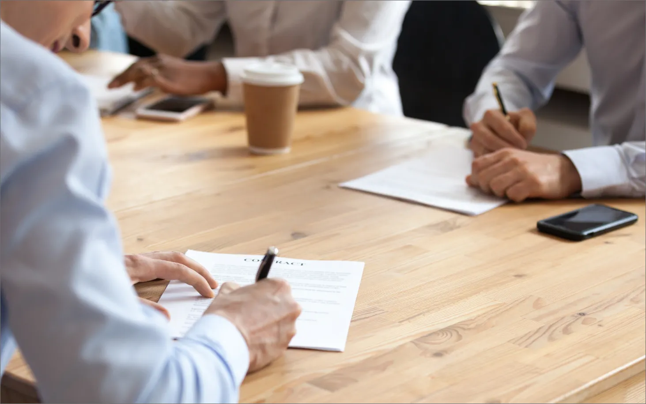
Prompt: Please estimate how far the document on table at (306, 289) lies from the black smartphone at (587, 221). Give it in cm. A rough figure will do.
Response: approx. 41 centimeters

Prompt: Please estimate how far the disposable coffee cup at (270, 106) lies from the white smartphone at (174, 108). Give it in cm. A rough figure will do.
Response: approx. 32 centimeters

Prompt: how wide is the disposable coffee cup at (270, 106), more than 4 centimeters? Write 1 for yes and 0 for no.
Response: 1

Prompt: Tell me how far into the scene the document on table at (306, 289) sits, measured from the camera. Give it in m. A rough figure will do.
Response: approx. 1.19 meters

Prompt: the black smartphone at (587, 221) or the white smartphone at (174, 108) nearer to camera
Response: the black smartphone

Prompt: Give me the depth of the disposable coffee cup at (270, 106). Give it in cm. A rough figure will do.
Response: approx. 165 centimeters

